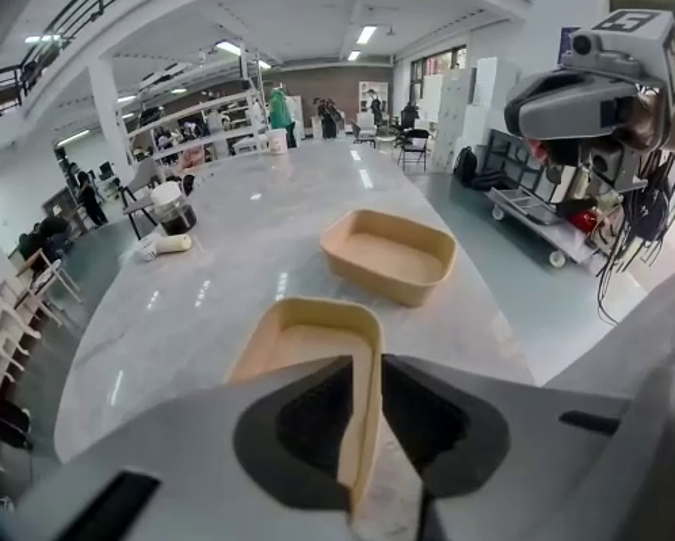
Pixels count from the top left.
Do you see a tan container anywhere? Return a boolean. True
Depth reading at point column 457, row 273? Approximately 25.3 cm.
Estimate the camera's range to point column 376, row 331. It's roughly 18.1 cm from the lens.
